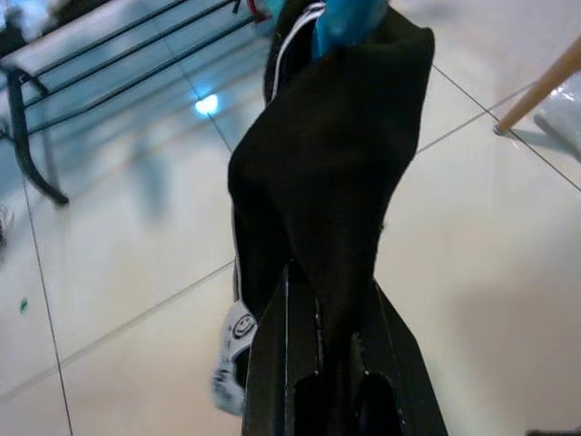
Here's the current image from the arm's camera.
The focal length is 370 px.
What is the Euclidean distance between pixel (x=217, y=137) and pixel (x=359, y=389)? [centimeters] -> Approx. 89.6 cm.
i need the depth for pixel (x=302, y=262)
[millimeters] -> Approx. 79 mm.
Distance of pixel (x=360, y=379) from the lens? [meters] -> Approx. 0.065 m.
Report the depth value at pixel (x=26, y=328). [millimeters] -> Approx. 789 mm.
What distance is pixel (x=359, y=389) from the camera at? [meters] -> Approx. 0.066 m.
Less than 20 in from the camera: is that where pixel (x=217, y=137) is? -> No.
